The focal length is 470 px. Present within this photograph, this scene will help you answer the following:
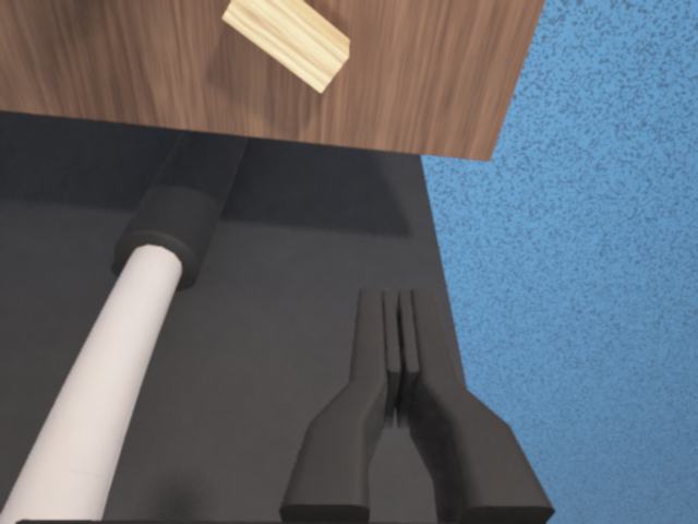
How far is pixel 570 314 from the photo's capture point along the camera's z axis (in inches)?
63.39

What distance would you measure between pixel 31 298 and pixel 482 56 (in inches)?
20.11

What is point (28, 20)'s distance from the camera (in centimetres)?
37.0

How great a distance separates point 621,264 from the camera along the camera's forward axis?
1.457m

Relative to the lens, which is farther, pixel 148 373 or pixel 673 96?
pixel 673 96

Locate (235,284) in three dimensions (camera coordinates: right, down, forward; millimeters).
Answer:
(-134, 26, 560)

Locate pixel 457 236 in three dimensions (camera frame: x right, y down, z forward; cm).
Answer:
(31.8, -7.5, 139.2)

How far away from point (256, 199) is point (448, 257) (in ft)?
2.873

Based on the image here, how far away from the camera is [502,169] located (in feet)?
4.079

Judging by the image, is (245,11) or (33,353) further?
(33,353)

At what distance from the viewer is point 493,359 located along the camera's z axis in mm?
1780

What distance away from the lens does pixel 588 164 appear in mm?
1229

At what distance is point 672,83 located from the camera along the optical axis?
108.8 centimetres

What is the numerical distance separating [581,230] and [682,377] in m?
0.937

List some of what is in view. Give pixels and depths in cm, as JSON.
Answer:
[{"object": "block", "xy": [292, 36], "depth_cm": 33.8}]

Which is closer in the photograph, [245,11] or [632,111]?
[245,11]

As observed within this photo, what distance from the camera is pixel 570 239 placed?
4.575ft

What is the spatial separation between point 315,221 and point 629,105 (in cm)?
90.1
